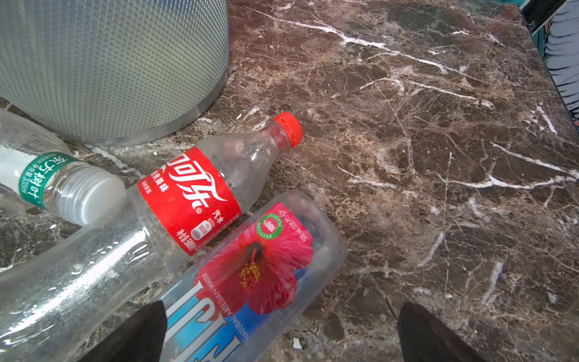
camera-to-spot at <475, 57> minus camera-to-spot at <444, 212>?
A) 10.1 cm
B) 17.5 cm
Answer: A)
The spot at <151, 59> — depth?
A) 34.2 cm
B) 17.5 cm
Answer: B)
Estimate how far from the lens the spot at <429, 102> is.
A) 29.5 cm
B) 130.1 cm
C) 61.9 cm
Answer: A)
